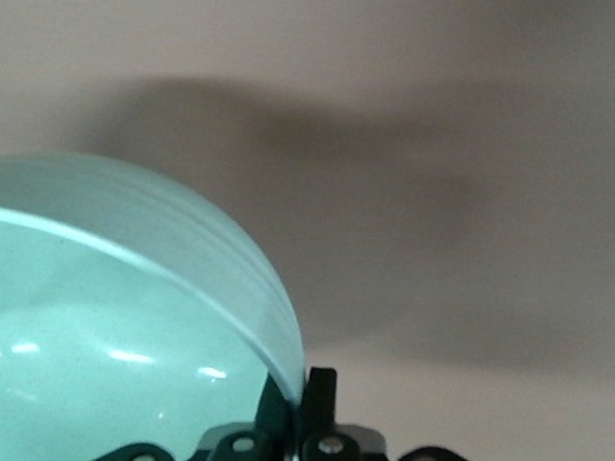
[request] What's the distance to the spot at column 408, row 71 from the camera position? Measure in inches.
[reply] Roughly 7.0 in.
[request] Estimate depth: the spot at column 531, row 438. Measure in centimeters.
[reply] Roughly 27.5 cm.
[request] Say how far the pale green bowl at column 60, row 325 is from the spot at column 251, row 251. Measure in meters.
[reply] Straight line: 0.088 m.
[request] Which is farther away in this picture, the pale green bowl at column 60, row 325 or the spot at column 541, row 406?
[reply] The more distant is the spot at column 541, row 406.
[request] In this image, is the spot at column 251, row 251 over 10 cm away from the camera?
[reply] yes
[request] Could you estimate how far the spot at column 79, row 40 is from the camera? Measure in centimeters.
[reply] Estimated at 19.9 cm.
